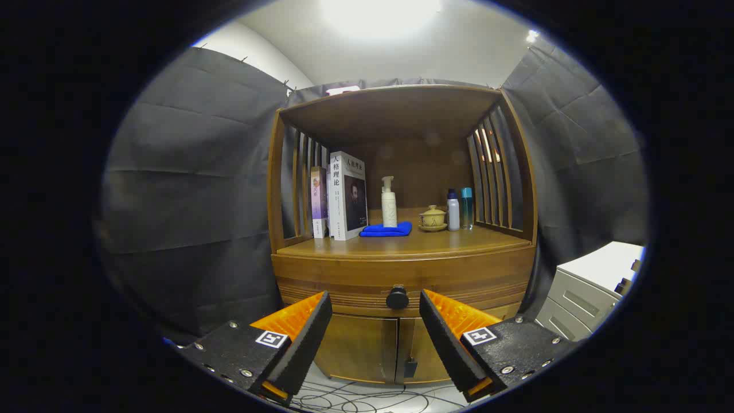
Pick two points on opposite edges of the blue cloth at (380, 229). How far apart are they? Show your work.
Physical span ≈ 13.3 cm
Opposite edges: (362, 230), (411, 228)
Span in pixels = √((411 − 362)² + (230 − 228)²) = 49 px
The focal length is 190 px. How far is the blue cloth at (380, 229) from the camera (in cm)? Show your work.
Distance from the camera = focal length × physical span / span in pixels = 190 × 13.3 / 49 = 51.6 cm
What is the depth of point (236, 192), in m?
0.758
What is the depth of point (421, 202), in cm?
62.0
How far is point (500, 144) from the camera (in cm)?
37.0
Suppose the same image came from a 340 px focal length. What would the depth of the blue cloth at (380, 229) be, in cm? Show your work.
Distance from the camera = focal length × physical span / span in pixels = 340 × 13.3 / 49 = 92.3 cm
